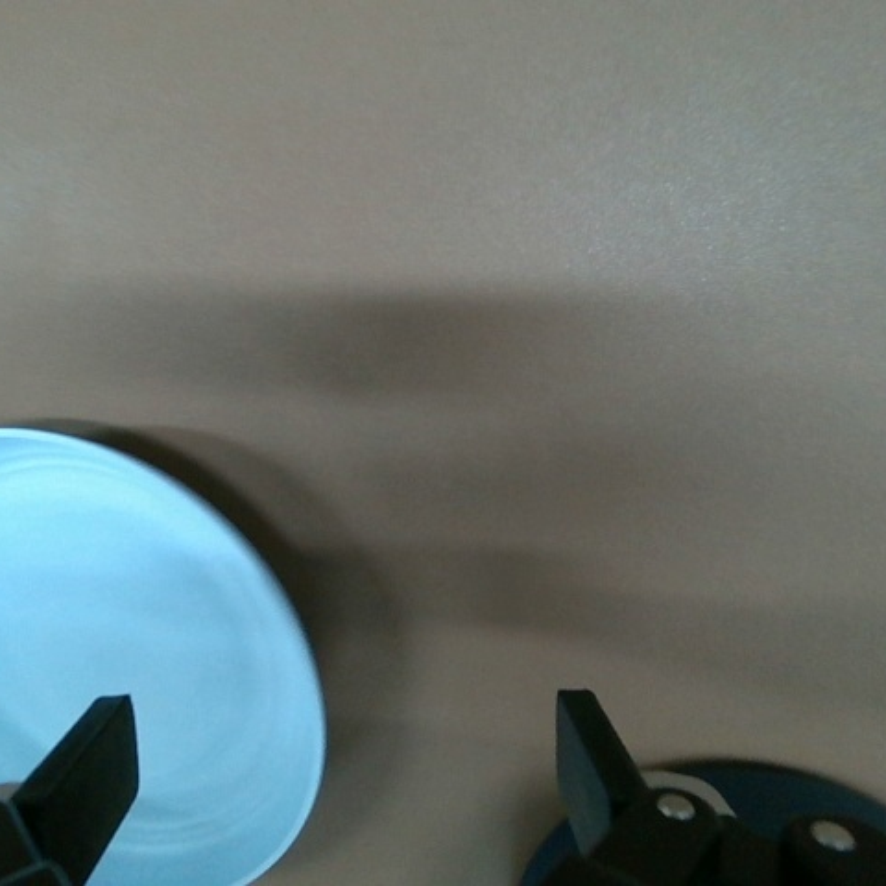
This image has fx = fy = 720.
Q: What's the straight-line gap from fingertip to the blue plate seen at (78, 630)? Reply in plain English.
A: That's about 165 millimeters.
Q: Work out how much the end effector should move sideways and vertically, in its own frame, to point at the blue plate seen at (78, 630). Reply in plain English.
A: Move 113 millimeters left and 27 millimeters down.
